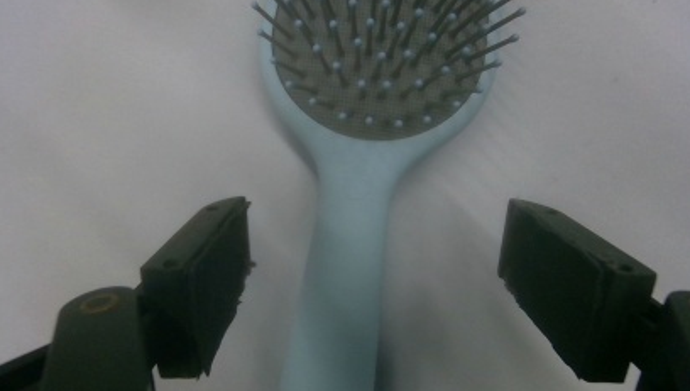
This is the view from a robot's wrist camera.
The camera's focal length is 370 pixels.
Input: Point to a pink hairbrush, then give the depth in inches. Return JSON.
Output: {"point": null, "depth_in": null}
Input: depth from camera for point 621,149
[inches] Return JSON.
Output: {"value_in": 4.8}
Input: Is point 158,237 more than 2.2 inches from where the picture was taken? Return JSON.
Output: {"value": true}
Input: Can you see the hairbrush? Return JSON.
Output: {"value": true}
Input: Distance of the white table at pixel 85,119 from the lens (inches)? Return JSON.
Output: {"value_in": 5.0}
